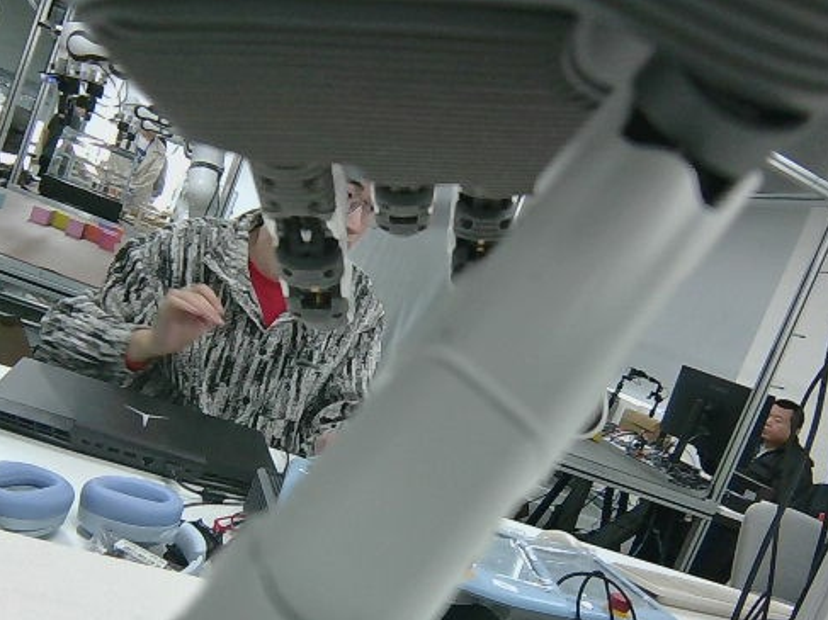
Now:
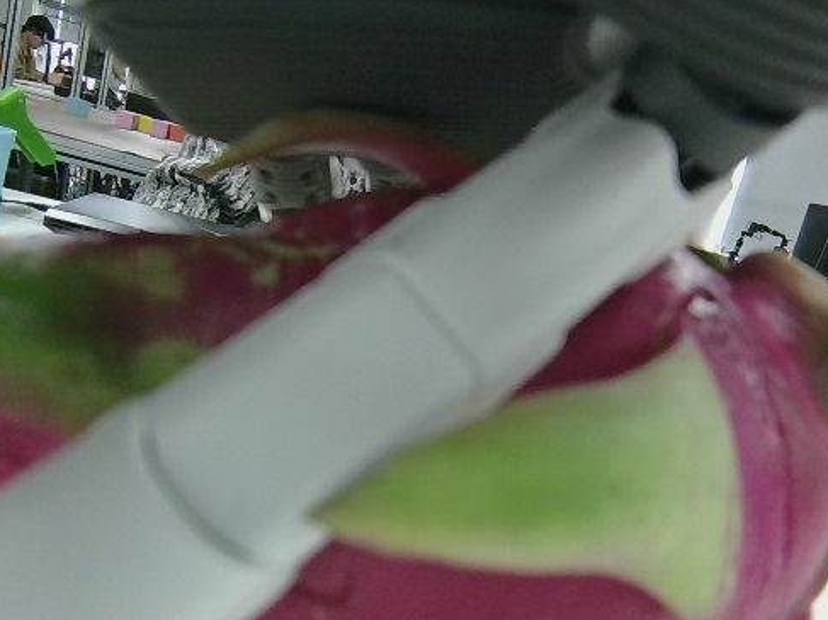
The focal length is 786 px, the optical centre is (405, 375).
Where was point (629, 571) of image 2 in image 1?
out of view
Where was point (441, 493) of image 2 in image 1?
out of view
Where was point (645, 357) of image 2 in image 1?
out of view
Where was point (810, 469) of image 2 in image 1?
out of view
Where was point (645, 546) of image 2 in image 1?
out of view
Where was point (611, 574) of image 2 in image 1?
out of view
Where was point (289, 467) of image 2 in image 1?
out of view
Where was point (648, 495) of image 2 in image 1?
out of view
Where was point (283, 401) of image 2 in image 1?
out of view
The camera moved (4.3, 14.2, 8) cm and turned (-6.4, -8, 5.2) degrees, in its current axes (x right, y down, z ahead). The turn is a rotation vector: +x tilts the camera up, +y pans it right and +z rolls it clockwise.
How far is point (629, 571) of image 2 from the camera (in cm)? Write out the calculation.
In image 1: out of view, so can't triangulate
Estimated depth: about 8.0 cm
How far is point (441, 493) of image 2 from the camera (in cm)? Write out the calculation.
In image 1: out of view, so can't triangulate
Estimated depth: about 6.8 cm
